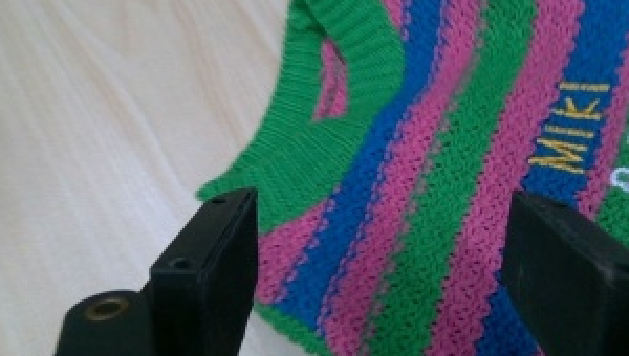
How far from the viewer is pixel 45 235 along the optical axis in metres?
0.193

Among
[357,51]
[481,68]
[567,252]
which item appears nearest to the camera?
[567,252]

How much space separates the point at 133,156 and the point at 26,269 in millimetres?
63

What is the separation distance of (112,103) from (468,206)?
0.157 meters

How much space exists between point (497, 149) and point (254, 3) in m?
0.124

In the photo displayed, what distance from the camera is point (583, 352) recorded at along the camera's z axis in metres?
0.068

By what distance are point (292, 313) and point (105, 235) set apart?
0.321ft

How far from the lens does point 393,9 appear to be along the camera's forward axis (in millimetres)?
169

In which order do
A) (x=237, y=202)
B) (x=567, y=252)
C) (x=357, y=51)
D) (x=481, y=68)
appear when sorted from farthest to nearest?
(x=357, y=51)
(x=481, y=68)
(x=237, y=202)
(x=567, y=252)

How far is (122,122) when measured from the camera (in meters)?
0.199

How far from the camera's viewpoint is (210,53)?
0.654ft

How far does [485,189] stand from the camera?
12.8cm

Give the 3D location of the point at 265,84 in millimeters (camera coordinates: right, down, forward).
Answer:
(-20, -38, 190)

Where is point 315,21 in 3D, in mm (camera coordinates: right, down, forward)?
(1, -61, 179)

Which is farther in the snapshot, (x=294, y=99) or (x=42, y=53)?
(x=42, y=53)

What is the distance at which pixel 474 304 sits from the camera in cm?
10.9

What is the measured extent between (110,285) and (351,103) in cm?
11.8

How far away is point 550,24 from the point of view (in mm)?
147

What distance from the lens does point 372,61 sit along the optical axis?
0.559ft

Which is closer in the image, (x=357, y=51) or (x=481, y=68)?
(x=481, y=68)

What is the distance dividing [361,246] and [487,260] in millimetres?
38

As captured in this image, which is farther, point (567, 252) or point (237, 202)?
point (237, 202)

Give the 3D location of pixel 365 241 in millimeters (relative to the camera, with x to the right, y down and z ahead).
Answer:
(16, 19, 138)
